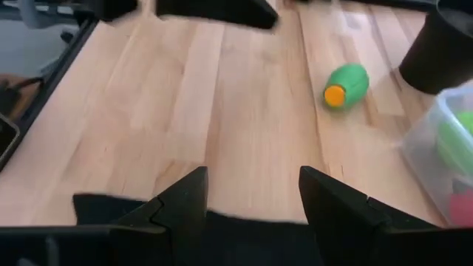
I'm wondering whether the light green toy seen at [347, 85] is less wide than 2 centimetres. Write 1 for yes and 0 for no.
0
